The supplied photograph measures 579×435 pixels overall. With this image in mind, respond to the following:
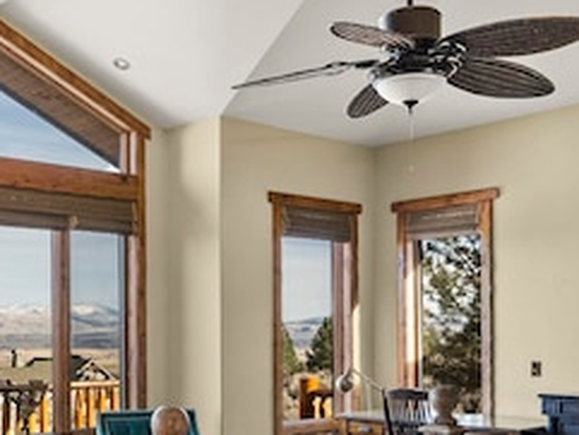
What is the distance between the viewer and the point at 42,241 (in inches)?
229

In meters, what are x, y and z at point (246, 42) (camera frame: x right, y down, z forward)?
(-0.29, -1.06, 5.44)

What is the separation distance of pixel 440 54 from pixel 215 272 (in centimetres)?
319

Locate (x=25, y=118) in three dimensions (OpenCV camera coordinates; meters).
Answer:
(-1.84, -0.69, 5.84)

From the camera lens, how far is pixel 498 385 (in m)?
6.65

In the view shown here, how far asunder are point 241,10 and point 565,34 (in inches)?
93.6

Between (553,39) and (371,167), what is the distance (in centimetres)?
428

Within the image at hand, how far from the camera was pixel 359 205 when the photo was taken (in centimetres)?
737

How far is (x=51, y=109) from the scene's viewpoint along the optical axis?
237 inches

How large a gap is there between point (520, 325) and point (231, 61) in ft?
9.54

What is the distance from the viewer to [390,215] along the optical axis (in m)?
7.44

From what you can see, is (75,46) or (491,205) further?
(491,205)

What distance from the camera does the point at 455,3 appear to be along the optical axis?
5235mm

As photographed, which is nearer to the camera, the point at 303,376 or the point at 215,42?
the point at 215,42

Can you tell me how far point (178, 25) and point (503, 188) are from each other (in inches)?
112

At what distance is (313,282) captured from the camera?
280 inches

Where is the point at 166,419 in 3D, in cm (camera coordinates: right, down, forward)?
(-43, 72, 294)

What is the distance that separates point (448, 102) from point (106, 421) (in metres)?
3.35

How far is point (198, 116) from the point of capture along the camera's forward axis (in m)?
6.33

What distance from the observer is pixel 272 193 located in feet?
21.7
